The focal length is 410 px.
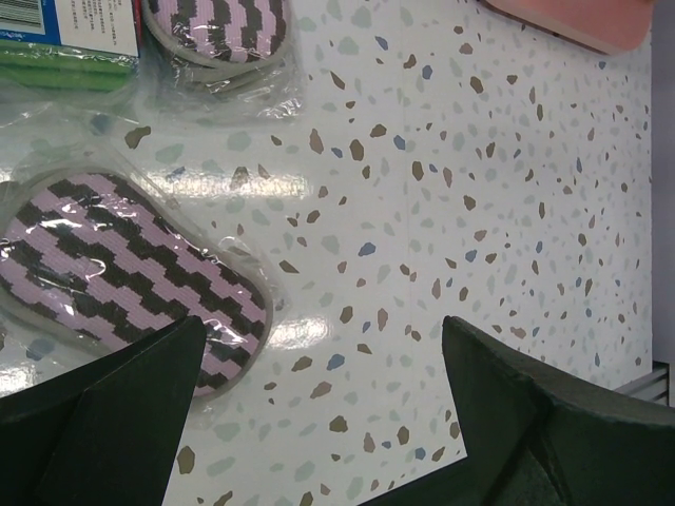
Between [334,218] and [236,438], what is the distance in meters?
0.192

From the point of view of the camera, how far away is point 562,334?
53.4cm

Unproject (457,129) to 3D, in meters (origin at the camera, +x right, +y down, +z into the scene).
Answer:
(0.118, -0.133, 0.427)

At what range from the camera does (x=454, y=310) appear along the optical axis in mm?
431

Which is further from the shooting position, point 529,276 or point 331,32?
point 529,276

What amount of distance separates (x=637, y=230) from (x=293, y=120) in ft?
1.921

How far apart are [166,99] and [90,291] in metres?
0.144

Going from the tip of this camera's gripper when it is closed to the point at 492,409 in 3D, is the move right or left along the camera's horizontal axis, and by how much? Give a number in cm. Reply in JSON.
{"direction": "right", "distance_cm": 4.5}

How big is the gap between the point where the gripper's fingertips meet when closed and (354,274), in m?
0.219

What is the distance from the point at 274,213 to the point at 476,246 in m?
0.233

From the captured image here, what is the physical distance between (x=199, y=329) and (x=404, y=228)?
0.277 metres

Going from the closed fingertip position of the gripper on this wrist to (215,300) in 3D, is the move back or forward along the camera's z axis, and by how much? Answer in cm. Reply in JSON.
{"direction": "forward", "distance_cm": 9.9}

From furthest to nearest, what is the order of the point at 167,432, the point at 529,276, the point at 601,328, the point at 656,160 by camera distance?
the point at 656,160, the point at 601,328, the point at 529,276, the point at 167,432

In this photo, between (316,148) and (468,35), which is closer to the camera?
(316,148)

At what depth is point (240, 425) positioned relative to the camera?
316mm

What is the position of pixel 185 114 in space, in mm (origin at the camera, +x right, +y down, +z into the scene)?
(-113, -100, 289)

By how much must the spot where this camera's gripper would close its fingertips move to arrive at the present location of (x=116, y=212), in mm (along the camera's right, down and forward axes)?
(-115, -48, 73)

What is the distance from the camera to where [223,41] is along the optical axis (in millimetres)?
248

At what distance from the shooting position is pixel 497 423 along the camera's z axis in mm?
99

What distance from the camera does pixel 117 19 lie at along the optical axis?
8.44 inches

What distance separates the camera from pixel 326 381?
1.161 ft

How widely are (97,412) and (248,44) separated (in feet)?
0.783

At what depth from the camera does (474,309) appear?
0.447 meters

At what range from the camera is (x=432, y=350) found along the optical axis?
417 mm

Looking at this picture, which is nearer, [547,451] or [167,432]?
[547,451]

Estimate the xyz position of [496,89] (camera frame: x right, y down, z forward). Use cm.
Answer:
(17.0, -18.7, 45.7)

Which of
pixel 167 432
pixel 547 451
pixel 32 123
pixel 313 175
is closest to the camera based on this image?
pixel 547 451
